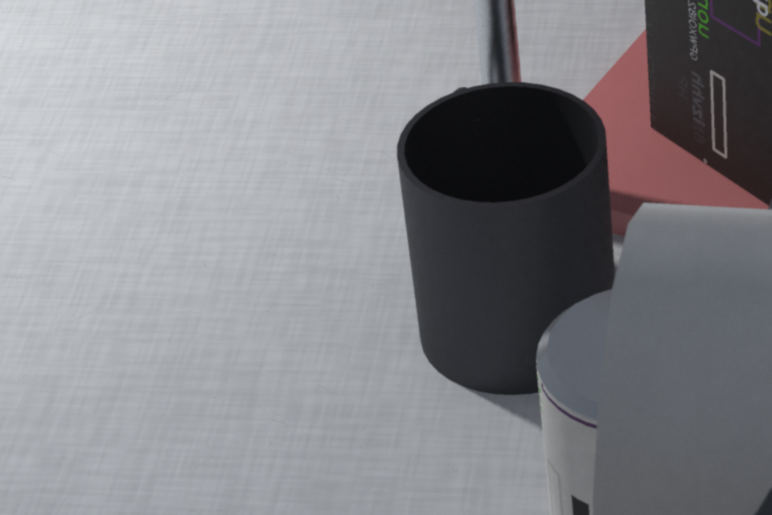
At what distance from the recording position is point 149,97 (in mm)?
1240

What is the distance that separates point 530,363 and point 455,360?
32mm

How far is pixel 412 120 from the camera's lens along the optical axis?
103.3 centimetres

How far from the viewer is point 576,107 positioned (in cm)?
103.3

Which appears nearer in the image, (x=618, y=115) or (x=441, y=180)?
(x=441, y=180)

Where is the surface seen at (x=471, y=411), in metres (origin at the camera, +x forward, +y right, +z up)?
(1.038, 0.035, -0.063)

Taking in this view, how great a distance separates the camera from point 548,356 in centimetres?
89.3

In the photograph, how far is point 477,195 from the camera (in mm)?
1078

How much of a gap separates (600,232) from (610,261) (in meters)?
0.02

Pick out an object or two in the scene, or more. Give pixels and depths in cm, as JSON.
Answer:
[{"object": "mug", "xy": [503, 248], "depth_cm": 99.5}]

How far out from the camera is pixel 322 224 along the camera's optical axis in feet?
3.76

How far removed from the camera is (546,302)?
1.01 meters

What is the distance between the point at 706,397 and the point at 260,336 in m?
0.61

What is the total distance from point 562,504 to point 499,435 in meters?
0.11

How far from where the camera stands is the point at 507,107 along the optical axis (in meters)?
1.05

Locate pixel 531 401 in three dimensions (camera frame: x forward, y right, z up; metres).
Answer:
(1.039, 0.060, -0.059)

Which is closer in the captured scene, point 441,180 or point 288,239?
point 441,180

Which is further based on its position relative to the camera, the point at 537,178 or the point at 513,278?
the point at 537,178
